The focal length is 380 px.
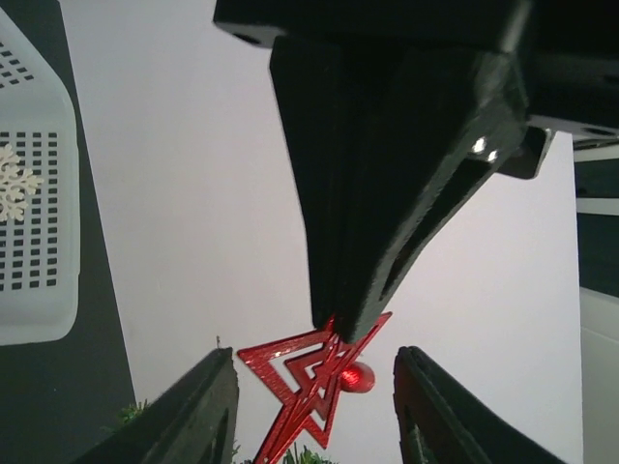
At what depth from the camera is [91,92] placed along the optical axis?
0.660 metres

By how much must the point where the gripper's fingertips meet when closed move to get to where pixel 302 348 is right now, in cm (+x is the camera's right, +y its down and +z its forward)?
(-0.4, -0.2, 0.8)

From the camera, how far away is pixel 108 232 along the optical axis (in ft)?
2.254

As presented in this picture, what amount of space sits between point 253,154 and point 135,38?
28.6 cm

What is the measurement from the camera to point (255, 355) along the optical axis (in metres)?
0.087

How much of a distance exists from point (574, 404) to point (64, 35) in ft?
4.080

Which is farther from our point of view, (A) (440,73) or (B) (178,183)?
(B) (178,183)

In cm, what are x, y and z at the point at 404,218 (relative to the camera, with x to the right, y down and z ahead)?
(2.1, -0.3, 8.0)

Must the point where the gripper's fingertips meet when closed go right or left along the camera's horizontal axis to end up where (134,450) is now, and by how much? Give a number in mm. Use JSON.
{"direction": "left", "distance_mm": 26}

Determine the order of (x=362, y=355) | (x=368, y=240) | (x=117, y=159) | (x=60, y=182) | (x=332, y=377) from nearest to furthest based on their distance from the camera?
(x=368, y=240), (x=332, y=377), (x=60, y=182), (x=117, y=159), (x=362, y=355)

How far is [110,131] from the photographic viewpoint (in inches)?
26.37

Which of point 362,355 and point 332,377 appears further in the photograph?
point 362,355

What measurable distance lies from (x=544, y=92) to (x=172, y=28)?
0.720 m

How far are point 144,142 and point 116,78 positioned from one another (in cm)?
11.9

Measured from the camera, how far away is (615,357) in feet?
6.027

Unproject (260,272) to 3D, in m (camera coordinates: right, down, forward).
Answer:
(-0.086, 0.074, 0.723)

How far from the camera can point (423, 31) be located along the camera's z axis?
6.4 centimetres

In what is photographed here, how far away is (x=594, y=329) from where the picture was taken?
6.546ft

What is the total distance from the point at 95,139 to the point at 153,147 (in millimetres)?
102

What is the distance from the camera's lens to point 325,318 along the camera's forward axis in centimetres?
10.6

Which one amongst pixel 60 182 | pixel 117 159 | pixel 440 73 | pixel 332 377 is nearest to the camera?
pixel 440 73

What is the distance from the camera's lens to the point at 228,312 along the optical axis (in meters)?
0.725

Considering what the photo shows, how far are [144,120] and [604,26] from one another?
0.715 meters

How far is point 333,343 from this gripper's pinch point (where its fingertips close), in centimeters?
1.6

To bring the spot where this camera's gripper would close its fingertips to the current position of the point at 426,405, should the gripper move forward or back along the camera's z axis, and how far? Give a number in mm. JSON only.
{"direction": "back", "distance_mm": 26}

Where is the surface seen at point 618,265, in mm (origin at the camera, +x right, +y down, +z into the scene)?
(1843, 190, 2204)

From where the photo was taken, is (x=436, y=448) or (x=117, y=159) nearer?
(x=436, y=448)
